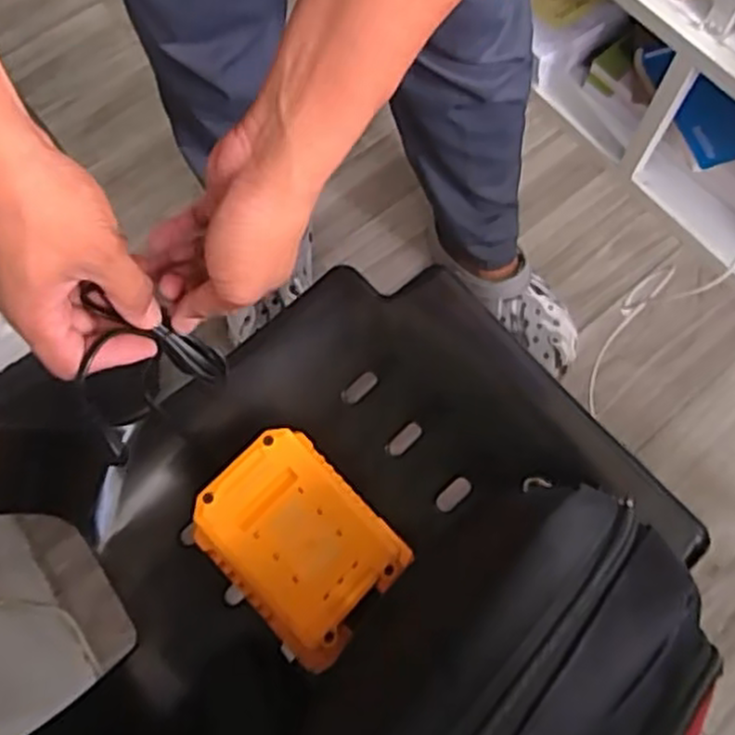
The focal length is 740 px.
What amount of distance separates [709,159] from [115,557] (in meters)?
0.822

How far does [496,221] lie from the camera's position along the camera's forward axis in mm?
872

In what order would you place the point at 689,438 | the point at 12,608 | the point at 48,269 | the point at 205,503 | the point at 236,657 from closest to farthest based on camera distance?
the point at 48,269 < the point at 205,503 < the point at 236,657 < the point at 12,608 < the point at 689,438

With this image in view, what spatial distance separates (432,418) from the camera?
570mm

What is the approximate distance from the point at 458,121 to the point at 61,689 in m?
0.711

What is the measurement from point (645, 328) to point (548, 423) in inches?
20.10

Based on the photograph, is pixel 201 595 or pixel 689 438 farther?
pixel 689 438

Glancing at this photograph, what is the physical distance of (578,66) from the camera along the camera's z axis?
102.8 cm

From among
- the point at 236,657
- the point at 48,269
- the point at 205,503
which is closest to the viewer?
the point at 48,269

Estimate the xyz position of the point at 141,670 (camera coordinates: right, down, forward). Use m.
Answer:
(-0.143, 0.185, 0.513)

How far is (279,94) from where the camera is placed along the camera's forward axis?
1.158ft

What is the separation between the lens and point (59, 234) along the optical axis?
35.8 centimetres

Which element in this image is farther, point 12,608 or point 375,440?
point 12,608

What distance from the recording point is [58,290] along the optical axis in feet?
1.251

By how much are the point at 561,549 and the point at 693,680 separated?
88 millimetres

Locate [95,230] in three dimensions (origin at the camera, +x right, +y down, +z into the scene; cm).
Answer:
(-13.7, -7.1, 36.8)

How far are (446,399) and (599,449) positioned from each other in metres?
0.113

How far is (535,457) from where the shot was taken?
1.799ft

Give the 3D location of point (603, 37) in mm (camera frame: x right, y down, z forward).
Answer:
(342, -478, 1006)

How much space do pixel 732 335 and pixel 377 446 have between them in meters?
0.629

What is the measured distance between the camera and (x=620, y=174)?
1012mm

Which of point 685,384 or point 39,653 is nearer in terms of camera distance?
point 39,653

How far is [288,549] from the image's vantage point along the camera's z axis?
1.530 ft
